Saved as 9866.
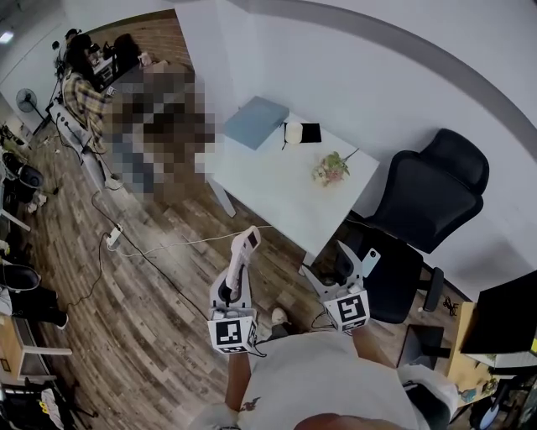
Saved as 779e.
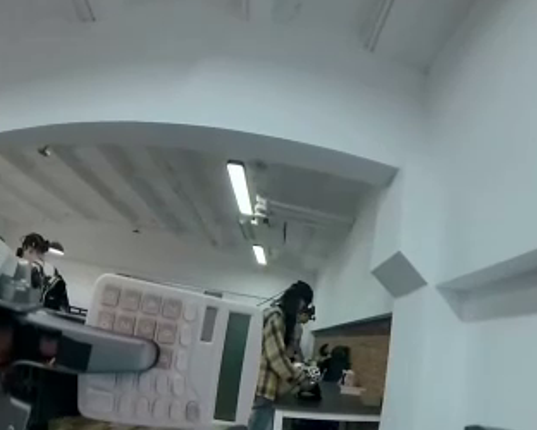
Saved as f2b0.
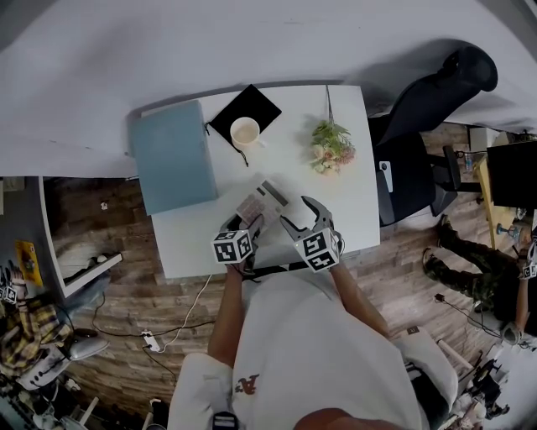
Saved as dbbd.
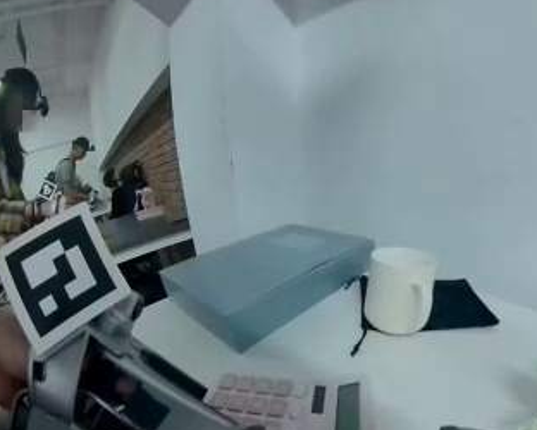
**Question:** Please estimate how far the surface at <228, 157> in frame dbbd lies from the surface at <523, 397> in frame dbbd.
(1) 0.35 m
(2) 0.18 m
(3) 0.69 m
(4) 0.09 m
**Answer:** (3) 0.69 m

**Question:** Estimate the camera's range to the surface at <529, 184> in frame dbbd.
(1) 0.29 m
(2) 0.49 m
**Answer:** (1) 0.29 m

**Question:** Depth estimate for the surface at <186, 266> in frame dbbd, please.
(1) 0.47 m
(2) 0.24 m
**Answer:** (1) 0.47 m

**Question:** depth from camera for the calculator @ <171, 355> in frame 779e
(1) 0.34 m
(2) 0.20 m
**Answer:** (2) 0.20 m

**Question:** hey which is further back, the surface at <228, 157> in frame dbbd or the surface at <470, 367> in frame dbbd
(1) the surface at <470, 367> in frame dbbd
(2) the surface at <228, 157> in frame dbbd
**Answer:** (2) the surface at <228, 157> in frame dbbd

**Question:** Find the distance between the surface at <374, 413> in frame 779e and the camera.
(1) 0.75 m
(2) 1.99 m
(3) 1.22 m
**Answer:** (3) 1.22 m

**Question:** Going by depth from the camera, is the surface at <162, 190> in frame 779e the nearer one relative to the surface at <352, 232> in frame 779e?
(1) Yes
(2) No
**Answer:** (2) No

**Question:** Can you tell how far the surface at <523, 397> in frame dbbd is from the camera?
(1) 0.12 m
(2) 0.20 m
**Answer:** (1) 0.12 m

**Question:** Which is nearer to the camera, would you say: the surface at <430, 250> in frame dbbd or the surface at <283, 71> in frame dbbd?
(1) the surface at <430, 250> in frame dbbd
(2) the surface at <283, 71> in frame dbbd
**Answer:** (1) the surface at <430, 250> in frame dbbd

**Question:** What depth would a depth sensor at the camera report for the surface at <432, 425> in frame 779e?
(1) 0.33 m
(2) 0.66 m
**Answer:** (2) 0.66 m

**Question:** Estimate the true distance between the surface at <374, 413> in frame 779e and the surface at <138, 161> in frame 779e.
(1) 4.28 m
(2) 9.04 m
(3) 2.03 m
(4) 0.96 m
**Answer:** (1) 4.28 m

